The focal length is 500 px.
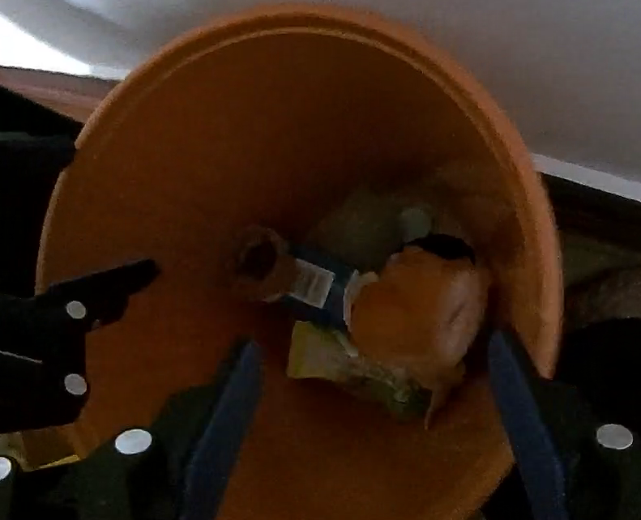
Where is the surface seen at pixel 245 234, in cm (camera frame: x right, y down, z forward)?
(-5.5, -1.8, 36.2)

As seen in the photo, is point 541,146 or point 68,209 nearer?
point 68,209

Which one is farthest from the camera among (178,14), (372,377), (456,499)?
(372,377)

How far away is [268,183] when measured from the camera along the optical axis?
13.33 inches

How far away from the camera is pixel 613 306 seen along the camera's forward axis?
350 mm

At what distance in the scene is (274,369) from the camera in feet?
1.27

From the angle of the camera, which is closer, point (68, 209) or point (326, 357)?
point (68, 209)

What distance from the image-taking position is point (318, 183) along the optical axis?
1.177 ft

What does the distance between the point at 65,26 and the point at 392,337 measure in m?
0.34

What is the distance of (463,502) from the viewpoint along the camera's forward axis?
0.16 meters

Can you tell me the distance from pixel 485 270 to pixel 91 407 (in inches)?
9.87

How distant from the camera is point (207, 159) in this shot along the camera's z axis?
0.29m

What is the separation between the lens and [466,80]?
0.539 feet

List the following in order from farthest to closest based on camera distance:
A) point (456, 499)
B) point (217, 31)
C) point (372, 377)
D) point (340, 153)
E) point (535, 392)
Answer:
point (372, 377) → point (340, 153) → point (217, 31) → point (456, 499) → point (535, 392)

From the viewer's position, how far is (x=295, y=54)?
8.55 inches

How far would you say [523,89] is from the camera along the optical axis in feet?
0.72

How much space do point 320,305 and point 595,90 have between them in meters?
0.25

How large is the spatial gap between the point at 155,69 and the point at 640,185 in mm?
296

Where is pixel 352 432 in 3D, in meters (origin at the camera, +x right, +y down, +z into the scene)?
(0.021, 0.124, 0.342)

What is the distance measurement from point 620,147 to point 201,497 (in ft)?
0.86

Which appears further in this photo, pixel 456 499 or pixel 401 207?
pixel 401 207

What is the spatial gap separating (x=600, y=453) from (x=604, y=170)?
25.7 centimetres

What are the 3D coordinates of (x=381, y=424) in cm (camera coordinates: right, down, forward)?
(4.3, 12.1, 35.2)
